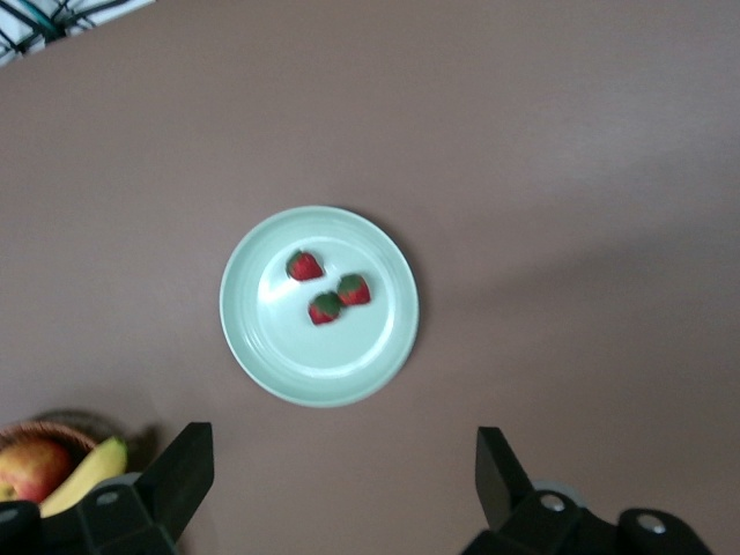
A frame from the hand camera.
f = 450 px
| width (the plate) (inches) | 7.9 |
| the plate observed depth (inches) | 18.5 |
